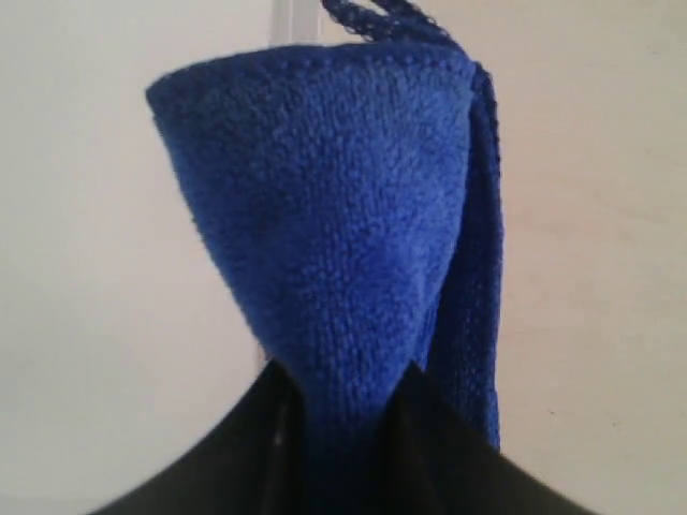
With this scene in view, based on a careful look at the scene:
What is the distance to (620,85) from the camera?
0.191 m

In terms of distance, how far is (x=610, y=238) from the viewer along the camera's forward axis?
0.202 metres

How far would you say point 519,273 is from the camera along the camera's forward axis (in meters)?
0.203

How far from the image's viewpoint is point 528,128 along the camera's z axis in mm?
192

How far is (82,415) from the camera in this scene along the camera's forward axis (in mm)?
204

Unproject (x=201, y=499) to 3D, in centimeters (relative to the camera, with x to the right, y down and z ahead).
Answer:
(-1.6, 2.9, 5.9)

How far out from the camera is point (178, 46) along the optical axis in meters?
0.179

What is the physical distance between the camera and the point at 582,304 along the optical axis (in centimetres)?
20.7

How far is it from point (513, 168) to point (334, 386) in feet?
0.440

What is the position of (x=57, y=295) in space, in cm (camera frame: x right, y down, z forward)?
(-10.4, 2.2, 19.4)

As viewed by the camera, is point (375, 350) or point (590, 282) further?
point (590, 282)

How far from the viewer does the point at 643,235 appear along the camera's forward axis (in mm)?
202

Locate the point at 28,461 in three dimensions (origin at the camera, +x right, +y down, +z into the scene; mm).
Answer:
(-122, 88, 207)

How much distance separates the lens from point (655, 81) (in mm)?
191

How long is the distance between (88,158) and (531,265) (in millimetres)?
166

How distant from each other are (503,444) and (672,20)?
171 mm

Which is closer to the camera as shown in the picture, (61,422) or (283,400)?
(283,400)

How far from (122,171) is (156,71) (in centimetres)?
3.6

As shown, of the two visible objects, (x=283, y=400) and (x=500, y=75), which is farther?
(x=500, y=75)

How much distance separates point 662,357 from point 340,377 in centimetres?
18.0

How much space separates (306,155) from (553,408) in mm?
178
